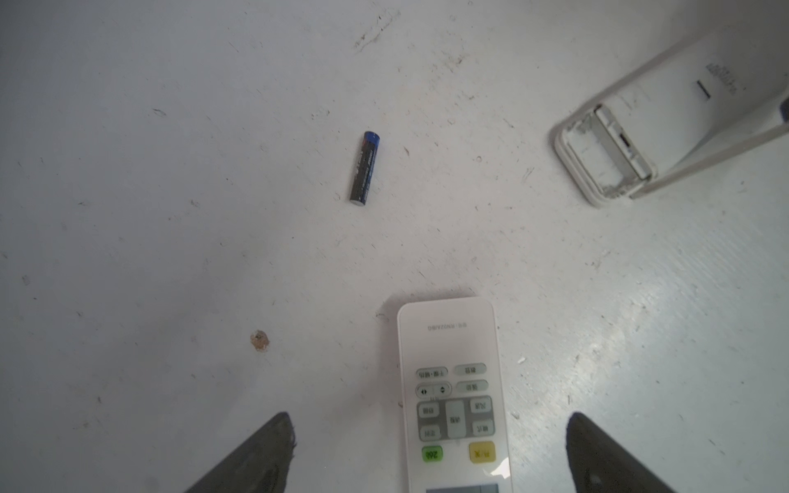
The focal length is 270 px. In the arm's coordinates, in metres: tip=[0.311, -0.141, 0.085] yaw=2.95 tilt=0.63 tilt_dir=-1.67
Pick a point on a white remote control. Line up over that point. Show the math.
White remote control: at (450, 372)
Where the gripper would land: (430, 388)
Gap right in the picture ≈ 0.012 m
Gap up in the picture ≈ 0.008 m
Picture right, in the arm's axes = (cos(yaw), sin(yaw)) = (cos(2.95), sin(2.95)) = (-0.982, 0.190)
Picture up, in the arm's axes = (-sin(yaw), cos(yaw)) = (-0.190, -0.982)
Move = gap right × picture right + gap up × picture up = 0.012 × (-0.982, 0.190) + 0.008 × (-0.190, -0.982) = (-0.013, -0.006) m
Goal = tip + move = (0.311, -0.141) + (-0.013, -0.006) = (0.298, -0.147) m
Length of the move = √((-0.013)² + (-0.006)²) = 0.014 m
Lined up to begin with (within 0.02 m)? 0.014 < 0.02, so yes
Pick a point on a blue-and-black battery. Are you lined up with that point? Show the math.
Blue-and-black battery: at (371, 141)
Where the gripper would land: (430, 388)
Gap right in the picture ≈ -0.035 m
Gap up in the picture ≈ 0.141 m
Picture right, in the arm's axes = (cos(yaw), sin(yaw)) = (cos(2.95), sin(2.95)) = (-0.982, 0.190)
Picture up, in the arm's axes = (-sin(yaw), cos(yaw)) = (-0.190, -0.982)
Move = gap right × picture right + gap up × picture up = -0.035 × (-0.982, 0.190) + 0.141 × (-0.190, -0.982) = (0.008, -0.145) m
Goal = tip + move = (0.311, -0.141) + (0.008, -0.145) = (0.319, -0.286) m
Length of the move = √(0.008² + (-0.145)²) = 0.145 m
Lined up (within 0.02 m)? 0.145 ≥ 0.02, so no
